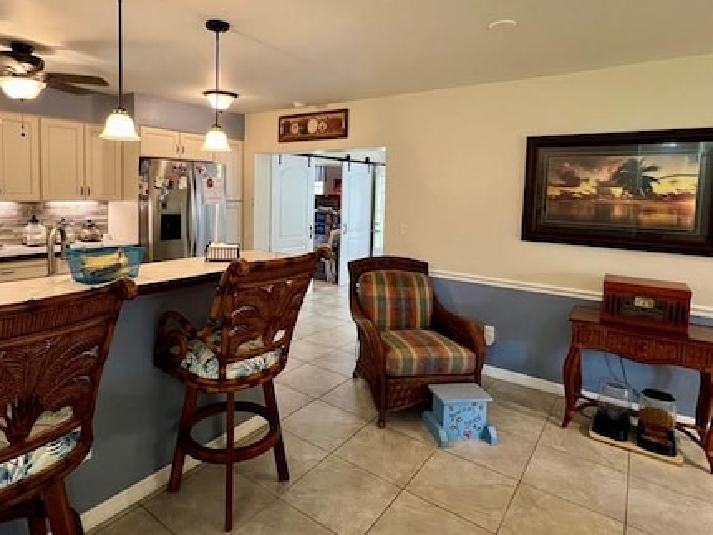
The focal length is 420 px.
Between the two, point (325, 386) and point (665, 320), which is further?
point (325, 386)

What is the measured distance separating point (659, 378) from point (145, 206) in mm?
4507

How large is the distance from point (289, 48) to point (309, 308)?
3.51 meters

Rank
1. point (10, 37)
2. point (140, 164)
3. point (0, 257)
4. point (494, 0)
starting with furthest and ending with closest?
point (140, 164)
point (0, 257)
point (10, 37)
point (494, 0)

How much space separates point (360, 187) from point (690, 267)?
4.31 m

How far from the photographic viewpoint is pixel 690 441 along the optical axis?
3.01m

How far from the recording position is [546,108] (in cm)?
328

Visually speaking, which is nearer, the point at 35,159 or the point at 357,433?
the point at 357,433

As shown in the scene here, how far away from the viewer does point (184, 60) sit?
2803 mm

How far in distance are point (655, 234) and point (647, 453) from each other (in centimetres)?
138

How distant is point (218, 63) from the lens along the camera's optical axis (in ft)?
9.15

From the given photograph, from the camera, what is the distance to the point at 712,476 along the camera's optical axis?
269 centimetres

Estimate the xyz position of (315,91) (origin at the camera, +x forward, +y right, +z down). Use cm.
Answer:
(375, -40, -168)

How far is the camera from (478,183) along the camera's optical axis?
11.9 feet

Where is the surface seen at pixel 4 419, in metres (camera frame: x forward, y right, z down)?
(1.01, -0.88, 0.37)

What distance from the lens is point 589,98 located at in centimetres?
313

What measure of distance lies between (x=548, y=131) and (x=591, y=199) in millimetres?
603

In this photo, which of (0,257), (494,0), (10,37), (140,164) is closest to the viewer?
(494,0)

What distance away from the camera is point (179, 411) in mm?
2190

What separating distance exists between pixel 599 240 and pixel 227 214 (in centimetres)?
378

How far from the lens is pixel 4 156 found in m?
3.28

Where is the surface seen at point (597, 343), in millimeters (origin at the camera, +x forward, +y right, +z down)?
(2913, 1508, 452)

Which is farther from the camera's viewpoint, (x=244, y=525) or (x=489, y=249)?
(x=489, y=249)
